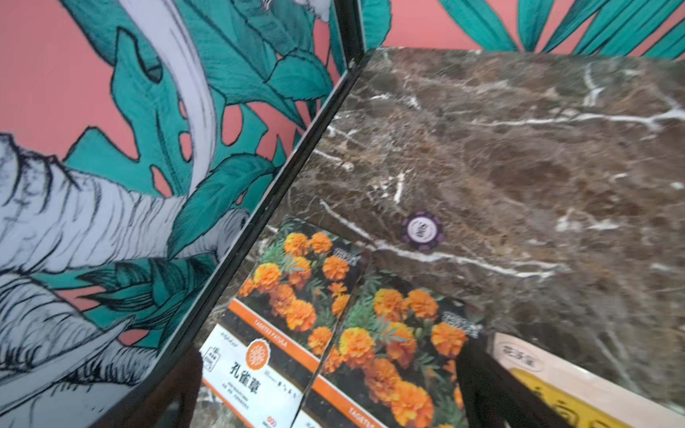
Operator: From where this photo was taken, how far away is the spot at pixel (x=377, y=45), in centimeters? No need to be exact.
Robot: 48 centimeters
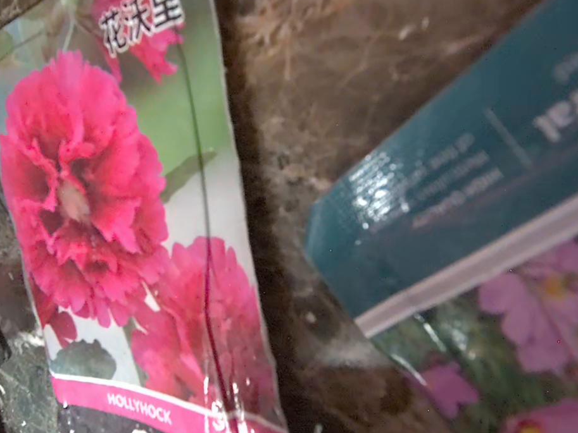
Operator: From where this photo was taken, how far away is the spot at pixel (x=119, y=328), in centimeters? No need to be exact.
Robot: 11 centimeters
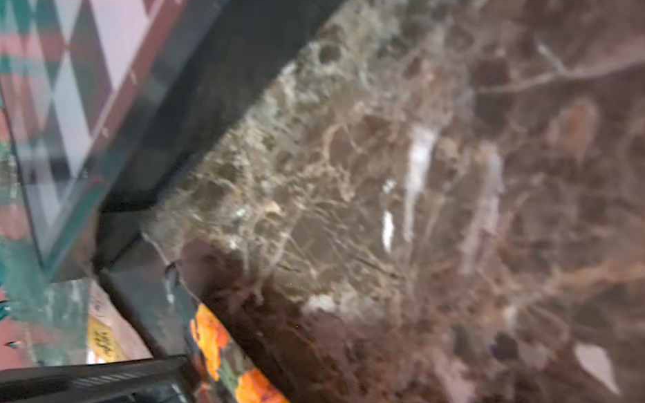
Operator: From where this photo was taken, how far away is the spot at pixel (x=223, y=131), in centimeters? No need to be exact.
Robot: 15 centimeters
